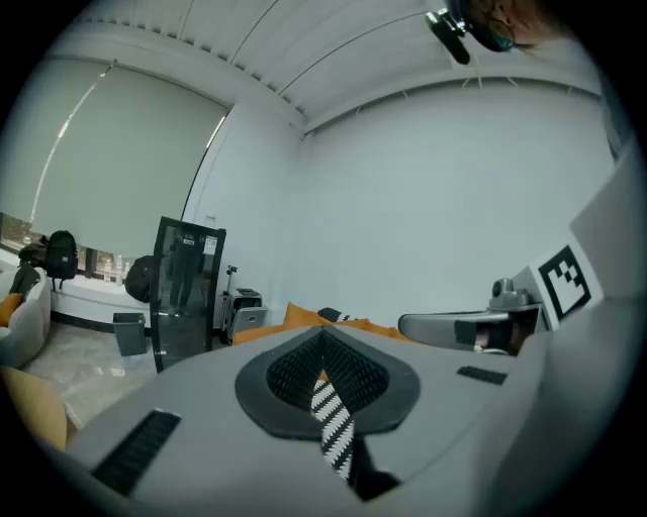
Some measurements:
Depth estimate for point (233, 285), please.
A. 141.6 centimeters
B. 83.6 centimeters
A
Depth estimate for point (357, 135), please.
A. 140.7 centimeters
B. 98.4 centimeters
A
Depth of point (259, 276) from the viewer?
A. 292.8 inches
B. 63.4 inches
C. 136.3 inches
B
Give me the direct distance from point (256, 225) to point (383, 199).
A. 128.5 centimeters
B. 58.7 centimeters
A
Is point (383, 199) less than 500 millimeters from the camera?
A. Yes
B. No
B
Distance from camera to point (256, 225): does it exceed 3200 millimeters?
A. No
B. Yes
A
